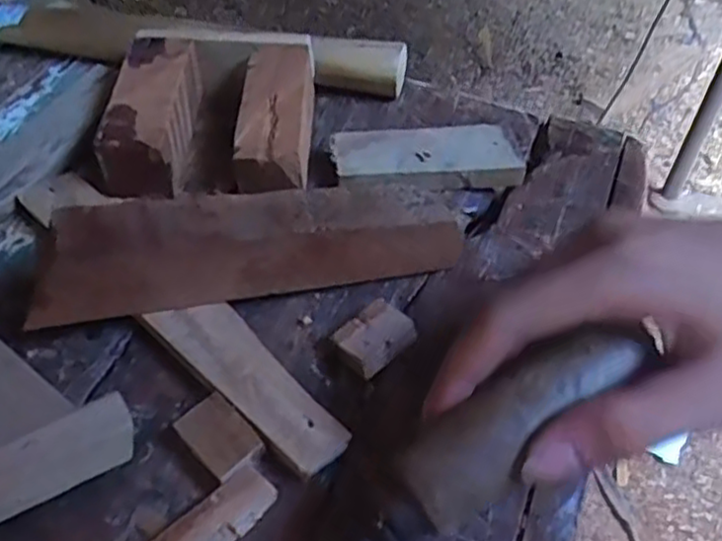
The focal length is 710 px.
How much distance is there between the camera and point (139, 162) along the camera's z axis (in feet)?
1.18

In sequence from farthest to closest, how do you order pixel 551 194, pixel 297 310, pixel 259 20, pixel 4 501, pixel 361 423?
1. pixel 259 20
2. pixel 551 194
3. pixel 297 310
4. pixel 361 423
5. pixel 4 501

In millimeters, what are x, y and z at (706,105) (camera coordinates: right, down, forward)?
(1082, -518, 2214)

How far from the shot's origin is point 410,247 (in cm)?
33.2

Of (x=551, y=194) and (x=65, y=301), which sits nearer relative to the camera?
(x=65, y=301)

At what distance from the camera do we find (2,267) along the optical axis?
1.148ft

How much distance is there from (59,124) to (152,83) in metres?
0.06

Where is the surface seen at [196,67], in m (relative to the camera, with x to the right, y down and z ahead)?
(-0.097, -0.120, 0.417)

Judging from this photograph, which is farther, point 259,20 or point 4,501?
point 259,20

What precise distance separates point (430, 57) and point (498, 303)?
2313mm

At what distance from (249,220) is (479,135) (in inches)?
6.23

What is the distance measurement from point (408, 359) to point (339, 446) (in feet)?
0.18

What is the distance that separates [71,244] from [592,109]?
2262 mm

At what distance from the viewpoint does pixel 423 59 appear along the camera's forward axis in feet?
7.88

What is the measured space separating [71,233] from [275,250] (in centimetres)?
8.5

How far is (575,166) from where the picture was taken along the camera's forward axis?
40.4 cm

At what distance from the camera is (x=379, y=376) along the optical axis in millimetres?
307

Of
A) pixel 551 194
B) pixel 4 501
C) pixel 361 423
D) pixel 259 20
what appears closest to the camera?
pixel 4 501

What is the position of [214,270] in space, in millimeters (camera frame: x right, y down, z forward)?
(-64, 0, 310)

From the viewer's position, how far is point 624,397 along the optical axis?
224mm

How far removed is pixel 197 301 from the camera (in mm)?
319

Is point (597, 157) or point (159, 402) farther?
point (597, 157)

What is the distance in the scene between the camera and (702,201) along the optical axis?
185.4 cm
